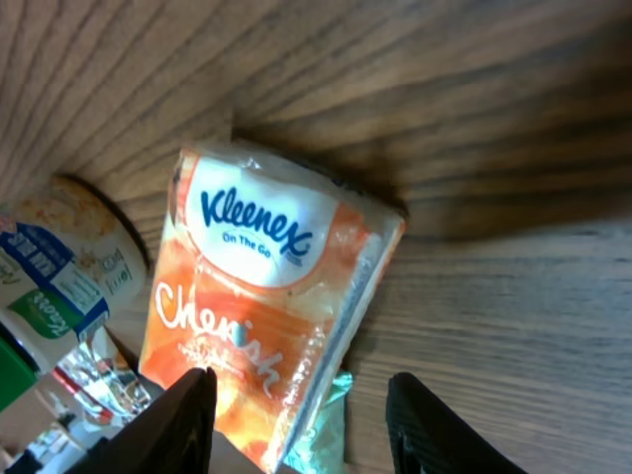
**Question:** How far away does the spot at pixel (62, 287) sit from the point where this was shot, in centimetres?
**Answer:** about 15.9 cm

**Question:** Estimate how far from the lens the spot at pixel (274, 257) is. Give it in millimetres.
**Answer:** about 92 mm

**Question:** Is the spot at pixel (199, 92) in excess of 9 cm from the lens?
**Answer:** yes

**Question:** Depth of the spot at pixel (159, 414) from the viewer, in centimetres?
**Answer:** about 7.0 cm

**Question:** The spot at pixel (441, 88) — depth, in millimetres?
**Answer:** about 81 mm

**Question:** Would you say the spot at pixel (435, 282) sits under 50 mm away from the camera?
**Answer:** no

